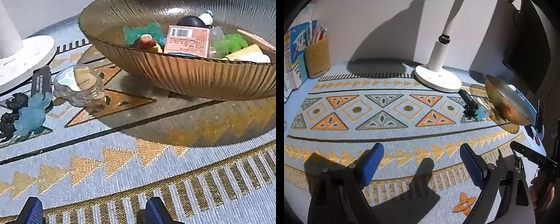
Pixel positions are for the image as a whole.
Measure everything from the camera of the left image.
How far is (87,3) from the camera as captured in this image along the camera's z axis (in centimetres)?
37.6

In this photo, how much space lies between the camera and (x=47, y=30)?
0.380 meters

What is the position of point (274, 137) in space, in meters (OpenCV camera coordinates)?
(0.114, 0.015, 0.156)

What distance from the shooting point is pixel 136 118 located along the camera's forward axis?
18.9 cm

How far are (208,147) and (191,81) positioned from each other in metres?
0.054

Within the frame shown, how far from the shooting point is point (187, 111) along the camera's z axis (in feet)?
0.616

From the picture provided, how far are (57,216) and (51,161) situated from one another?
5.0 centimetres

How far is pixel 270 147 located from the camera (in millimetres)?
150

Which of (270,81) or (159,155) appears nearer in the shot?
(270,81)

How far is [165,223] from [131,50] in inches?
3.80

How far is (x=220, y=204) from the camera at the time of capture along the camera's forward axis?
12.5 centimetres

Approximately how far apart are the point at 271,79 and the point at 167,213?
0.098 m

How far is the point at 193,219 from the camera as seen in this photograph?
0.120m

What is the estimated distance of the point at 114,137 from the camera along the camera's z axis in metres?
0.176

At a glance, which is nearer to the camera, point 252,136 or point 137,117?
point 252,136

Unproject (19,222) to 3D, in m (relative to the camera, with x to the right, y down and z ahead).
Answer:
(-0.052, 0.048, 0.078)

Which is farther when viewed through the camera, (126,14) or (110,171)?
(126,14)
